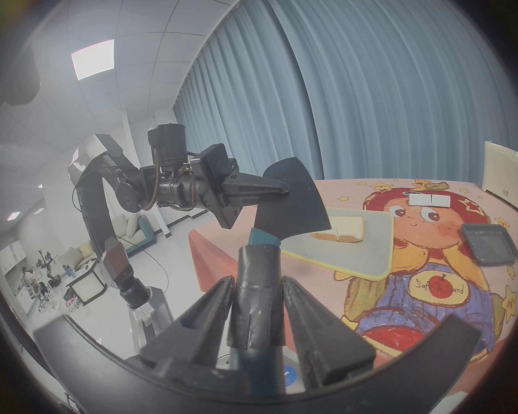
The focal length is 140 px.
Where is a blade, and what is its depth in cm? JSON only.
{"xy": [294, 213], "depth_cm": 13.5}
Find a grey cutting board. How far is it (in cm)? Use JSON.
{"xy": [365, 259], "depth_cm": 17.6}
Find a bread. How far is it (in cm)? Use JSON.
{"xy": [346, 227], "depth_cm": 24.6}
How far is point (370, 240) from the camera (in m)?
0.21
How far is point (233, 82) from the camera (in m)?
1.28
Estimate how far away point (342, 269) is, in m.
0.18
